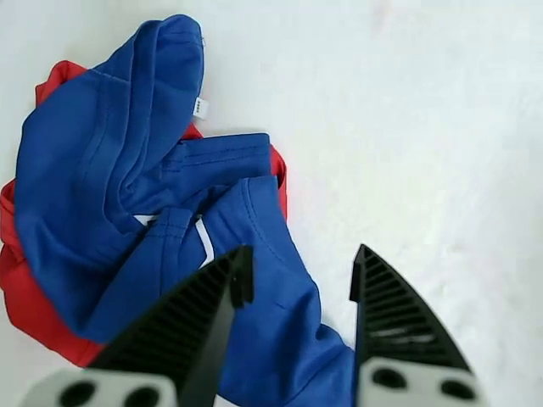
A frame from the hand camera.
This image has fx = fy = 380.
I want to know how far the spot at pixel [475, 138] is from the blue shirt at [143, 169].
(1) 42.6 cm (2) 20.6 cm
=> 2
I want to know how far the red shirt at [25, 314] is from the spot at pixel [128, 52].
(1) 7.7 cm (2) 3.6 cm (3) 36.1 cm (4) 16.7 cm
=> 4
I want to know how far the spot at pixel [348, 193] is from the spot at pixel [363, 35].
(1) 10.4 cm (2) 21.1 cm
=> 1
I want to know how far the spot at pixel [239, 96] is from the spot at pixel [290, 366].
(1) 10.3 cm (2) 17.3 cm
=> 2
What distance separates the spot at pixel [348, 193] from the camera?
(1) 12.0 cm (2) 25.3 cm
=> 2
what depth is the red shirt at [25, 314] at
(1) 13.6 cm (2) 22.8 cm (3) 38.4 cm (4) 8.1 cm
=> 2
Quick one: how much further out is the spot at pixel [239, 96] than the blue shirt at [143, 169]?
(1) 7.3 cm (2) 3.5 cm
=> 2
